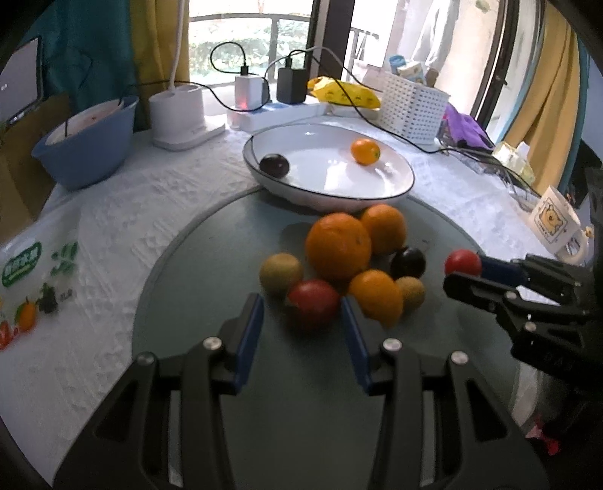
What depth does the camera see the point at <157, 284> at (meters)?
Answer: 0.136 m.
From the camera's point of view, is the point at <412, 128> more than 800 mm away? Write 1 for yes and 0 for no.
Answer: 0
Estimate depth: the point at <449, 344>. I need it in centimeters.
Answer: 12.8 cm.
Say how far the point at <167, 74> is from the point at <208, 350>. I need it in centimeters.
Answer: 38.6 cm.
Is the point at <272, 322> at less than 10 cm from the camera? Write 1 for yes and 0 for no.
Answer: 0
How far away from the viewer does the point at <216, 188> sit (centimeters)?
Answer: 21.3 cm.
